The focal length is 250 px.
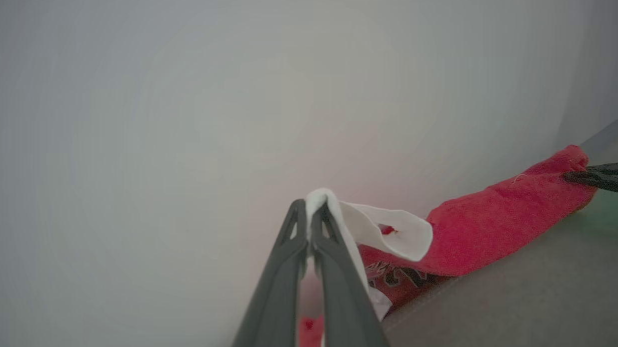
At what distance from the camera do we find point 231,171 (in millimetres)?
242

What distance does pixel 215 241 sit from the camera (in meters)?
0.26

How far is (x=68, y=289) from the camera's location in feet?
0.74

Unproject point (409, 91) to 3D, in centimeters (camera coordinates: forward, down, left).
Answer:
(27.9, -9.4, -11.5)

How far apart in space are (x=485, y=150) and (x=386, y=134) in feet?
0.64

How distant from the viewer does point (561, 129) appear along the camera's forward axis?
1.417ft

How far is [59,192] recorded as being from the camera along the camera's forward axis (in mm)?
205

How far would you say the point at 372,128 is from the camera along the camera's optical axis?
28.1 cm

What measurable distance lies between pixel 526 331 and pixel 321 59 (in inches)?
12.81

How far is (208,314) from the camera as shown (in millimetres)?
298

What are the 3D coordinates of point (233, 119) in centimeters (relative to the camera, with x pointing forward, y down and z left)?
(23.7, -5.2, 7.2)

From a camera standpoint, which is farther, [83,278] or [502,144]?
[502,144]

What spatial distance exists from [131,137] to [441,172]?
0.38m

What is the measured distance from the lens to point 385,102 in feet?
0.90

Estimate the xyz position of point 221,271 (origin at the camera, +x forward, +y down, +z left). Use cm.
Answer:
(28.1, 11.5, 10.2)

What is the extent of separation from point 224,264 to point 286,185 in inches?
4.64

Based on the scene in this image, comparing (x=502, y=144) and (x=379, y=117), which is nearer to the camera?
(x=379, y=117)

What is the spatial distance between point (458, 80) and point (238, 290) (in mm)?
380

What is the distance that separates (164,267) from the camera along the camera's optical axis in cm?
25.4

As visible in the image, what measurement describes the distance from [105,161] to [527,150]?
0.60 meters

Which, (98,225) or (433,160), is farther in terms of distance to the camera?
(433,160)
